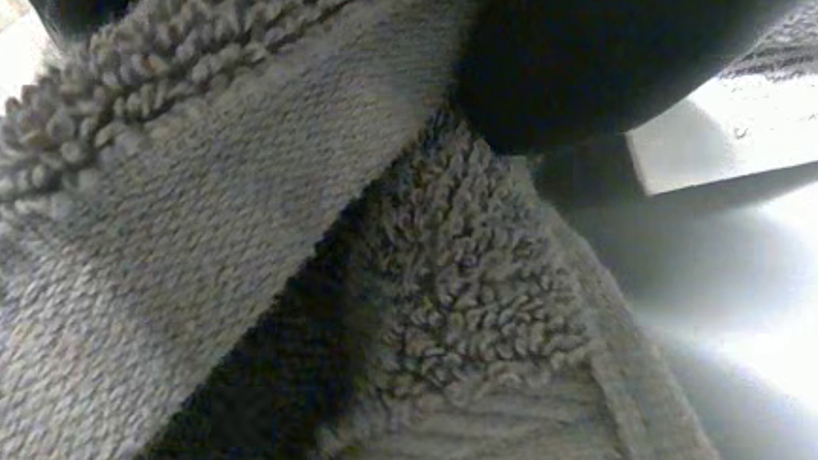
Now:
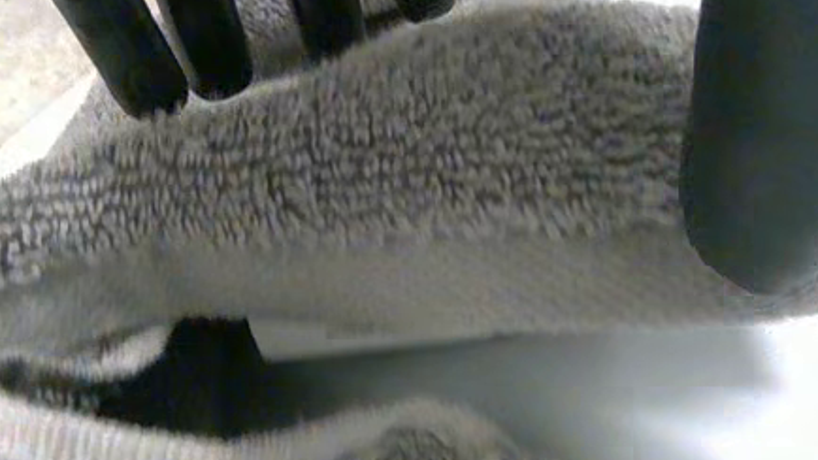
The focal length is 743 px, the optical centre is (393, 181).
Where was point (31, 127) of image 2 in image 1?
out of view
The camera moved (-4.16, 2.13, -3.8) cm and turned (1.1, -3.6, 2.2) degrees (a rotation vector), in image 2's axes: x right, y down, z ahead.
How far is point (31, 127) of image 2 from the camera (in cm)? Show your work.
Match in image 1: out of view, so can't triangulate
Depth by eye ≈ 60.9 cm
